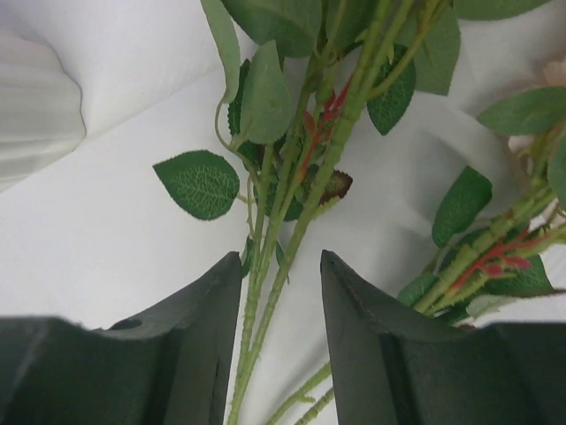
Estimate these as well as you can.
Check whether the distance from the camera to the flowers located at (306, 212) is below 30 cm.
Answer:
Yes
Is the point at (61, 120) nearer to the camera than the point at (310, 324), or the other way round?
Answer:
The point at (61, 120)
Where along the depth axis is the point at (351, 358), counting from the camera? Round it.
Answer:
9 cm
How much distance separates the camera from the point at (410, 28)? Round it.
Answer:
14 cm
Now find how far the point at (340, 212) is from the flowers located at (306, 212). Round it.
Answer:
3 cm
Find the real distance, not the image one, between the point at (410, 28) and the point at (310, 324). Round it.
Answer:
16 cm
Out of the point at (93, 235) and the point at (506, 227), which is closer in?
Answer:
The point at (506, 227)
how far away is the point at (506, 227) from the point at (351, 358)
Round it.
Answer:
9 cm
